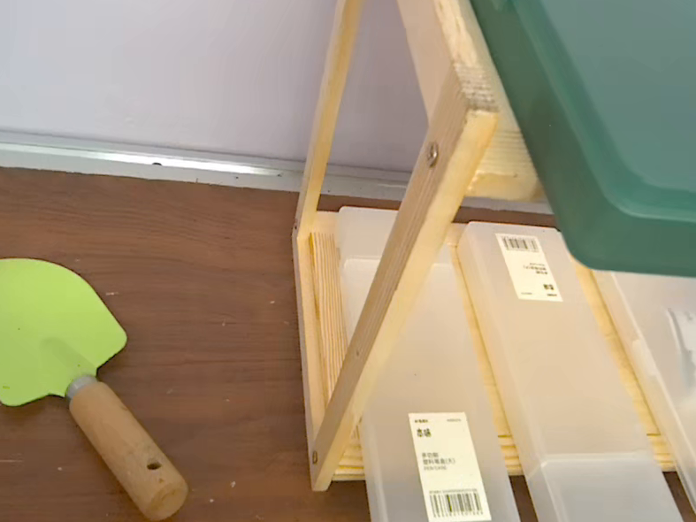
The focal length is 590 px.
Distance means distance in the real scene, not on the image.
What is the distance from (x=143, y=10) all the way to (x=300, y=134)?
13.9cm

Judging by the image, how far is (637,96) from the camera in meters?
0.15

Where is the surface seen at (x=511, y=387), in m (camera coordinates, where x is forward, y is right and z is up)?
(0.334, 0.093, -0.068)

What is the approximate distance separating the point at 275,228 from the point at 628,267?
12.29 inches

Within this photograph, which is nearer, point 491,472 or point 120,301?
point 491,472

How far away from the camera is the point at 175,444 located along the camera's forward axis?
31.9 centimetres

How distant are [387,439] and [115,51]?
0.30m

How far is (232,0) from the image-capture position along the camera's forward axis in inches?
15.78

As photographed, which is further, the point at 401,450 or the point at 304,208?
the point at 304,208

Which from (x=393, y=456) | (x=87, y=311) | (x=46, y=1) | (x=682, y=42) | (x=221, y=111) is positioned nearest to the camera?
(x=682, y=42)

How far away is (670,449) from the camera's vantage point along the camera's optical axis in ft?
1.16

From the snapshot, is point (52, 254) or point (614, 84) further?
point (52, 254)

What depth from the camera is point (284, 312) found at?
1.279 feet

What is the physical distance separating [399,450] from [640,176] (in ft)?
0.64

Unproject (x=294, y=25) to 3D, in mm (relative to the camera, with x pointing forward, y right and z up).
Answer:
(419, -36, 147)

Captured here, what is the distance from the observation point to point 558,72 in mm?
158

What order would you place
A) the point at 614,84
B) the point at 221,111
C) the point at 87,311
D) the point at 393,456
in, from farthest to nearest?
1. the point at 221,111
2. the point at 87,311
3. the point at 393,456
4. the point at 614,84

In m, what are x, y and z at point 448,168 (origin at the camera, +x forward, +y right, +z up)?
(0.160, 0.027, 0.022)

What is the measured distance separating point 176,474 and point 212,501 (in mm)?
39

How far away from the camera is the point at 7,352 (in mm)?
325

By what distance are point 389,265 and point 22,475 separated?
0.22m

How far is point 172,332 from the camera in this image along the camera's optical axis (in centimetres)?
36.3

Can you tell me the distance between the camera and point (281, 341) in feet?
1.23
